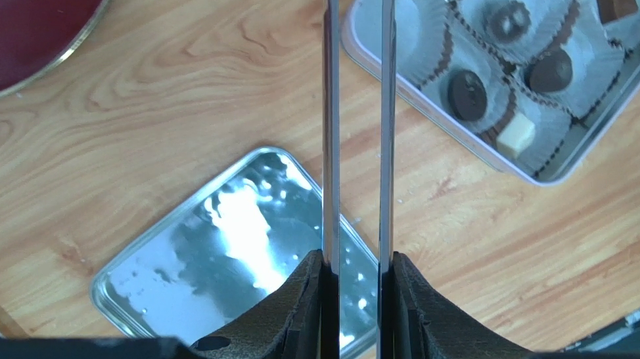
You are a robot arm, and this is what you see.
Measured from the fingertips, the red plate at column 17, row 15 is 278 millimetres away.
